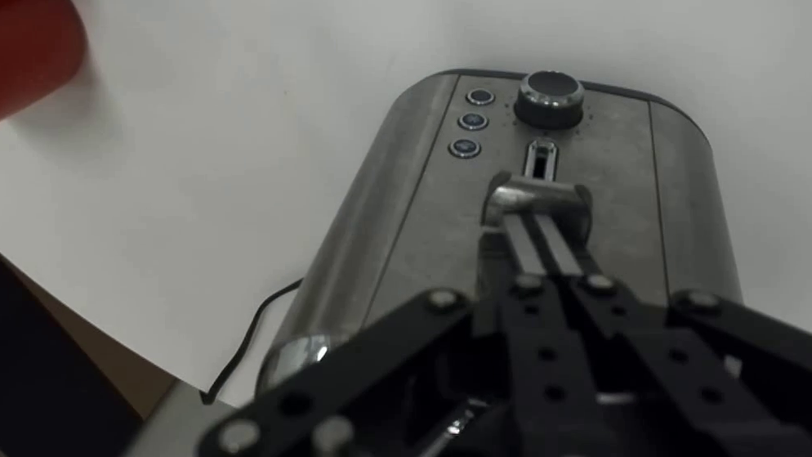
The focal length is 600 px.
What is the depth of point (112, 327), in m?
0.50
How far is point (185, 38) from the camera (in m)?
0.33
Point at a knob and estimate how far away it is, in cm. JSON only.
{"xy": [550, 98], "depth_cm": 23.1}
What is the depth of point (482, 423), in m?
0.09
